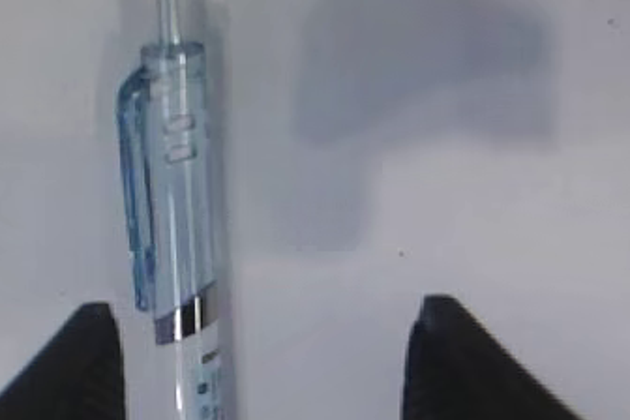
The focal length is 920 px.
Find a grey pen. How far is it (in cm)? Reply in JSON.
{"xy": [164, 94], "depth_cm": 15.4}
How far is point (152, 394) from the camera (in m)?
0.17
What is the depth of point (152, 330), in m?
0.17
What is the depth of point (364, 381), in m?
0.17
